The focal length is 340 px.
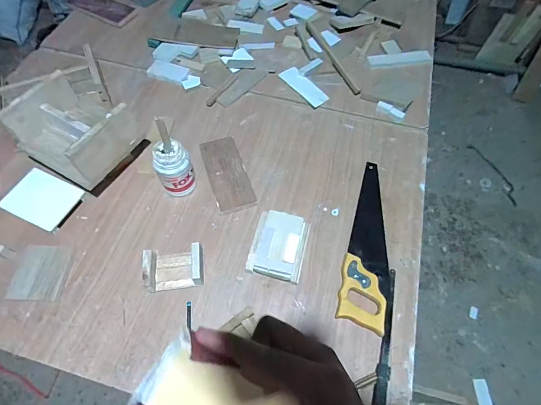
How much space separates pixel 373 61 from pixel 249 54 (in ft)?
1.227

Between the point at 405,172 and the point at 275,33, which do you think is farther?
the point at 275,33

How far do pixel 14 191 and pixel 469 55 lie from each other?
2.292 metres

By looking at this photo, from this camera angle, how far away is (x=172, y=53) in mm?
1018

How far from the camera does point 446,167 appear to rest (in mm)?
1677

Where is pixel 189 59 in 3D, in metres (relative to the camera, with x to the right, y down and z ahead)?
(-0.243, -0.427, 1.010)

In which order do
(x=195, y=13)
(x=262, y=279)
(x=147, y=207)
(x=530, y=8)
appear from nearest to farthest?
(x=262, y=279), (x=147, y=207), (x=195, y=13), (x=530, y=8)

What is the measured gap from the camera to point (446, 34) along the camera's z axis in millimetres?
2087

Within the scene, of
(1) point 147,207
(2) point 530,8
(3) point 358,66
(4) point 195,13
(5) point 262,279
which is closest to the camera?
(5) point 262,279

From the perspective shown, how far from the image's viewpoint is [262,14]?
1122mm

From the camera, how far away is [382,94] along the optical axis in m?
0.956

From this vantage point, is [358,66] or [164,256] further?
[358,66]

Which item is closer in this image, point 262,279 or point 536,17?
point 262,279

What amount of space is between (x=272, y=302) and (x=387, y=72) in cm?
73.4

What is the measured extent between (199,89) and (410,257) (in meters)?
0.712

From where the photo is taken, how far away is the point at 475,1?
74.64 inches

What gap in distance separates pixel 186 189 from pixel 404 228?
507 mm

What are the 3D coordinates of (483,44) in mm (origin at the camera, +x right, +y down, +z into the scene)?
(1188, -886, 1893)

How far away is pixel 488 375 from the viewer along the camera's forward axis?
4.227ft

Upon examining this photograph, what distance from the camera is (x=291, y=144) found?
0.886 m

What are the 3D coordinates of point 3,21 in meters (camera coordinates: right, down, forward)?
(-1.608, -1.089, 2.038)

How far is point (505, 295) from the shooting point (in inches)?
57.05

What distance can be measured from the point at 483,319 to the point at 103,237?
1.451 m
